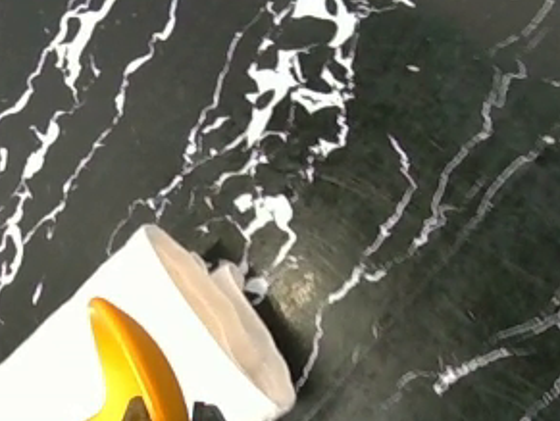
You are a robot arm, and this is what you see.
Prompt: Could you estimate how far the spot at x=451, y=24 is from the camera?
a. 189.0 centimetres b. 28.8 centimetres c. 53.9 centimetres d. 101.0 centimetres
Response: b.

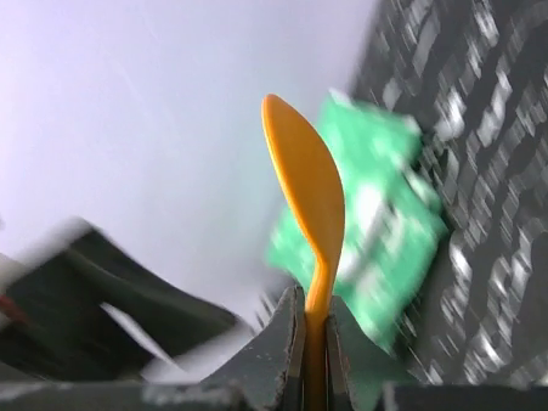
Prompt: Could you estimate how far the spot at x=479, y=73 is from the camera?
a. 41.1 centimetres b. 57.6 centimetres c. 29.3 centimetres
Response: a.

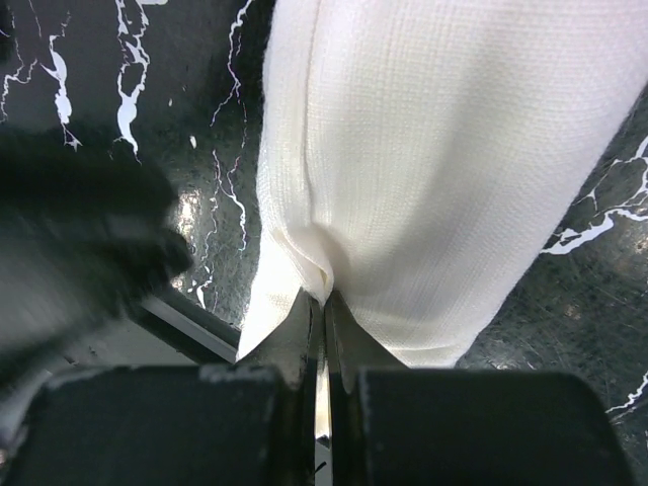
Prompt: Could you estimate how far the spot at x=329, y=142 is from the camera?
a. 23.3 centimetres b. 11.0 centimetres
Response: b.

